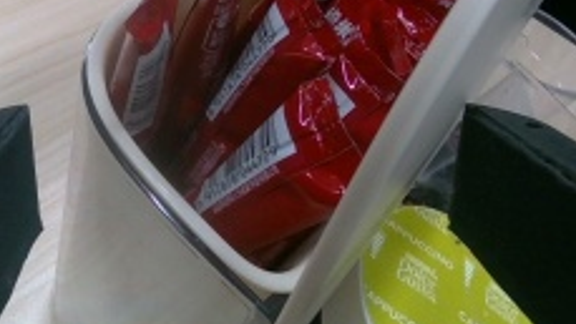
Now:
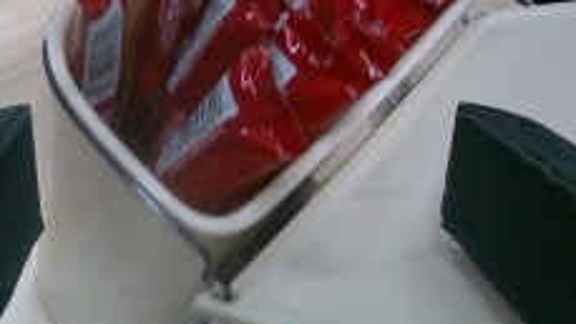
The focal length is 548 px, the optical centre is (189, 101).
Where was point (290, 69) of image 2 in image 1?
[348, 103]
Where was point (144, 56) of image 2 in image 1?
[182, 82]
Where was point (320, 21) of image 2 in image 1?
[377, 50]
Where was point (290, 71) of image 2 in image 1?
[348, 106]
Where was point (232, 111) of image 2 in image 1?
[289, 151]
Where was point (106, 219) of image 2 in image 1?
[145, 262]
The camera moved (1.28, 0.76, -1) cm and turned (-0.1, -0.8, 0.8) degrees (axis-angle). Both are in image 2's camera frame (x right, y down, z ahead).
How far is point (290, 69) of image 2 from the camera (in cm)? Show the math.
Same point in image 1: (348, 103)
Lens distortion: small
Without the rotation = (348, 103) rotated by (0.1, 0.8, -0.8) degrees = (356, 100)
Shift in x = 356 − 290 = 66 px
Pixels from centre = 356 − 189 = 167 px
Depth = (focal length × move right − pixels from centre × move ahead) / shift = (548 × 1.28 − 167 × (-1)) / 66 = (701.44 − (-167)) / 66 = 868.44 / 66 = 13.2 cm
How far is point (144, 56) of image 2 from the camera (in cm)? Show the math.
Same point in image 1: (182, 82)
Lens distortion: small
Without the rotation = (182, 82) rotated by (0.1, 0.8, -0.8) degrees = (189, 81)
Shift in x = 189 − 144 = 45 px
Pixels from centre = 189 − 189 = 0 px
Depth = (focal length × move right − pixels from centre × move ahead) / shift = (548 × 1.28 − 0 × (-1)) / 45 = (701.44 − 0) / 45 = 701.44 / 45 = 15.6 cm
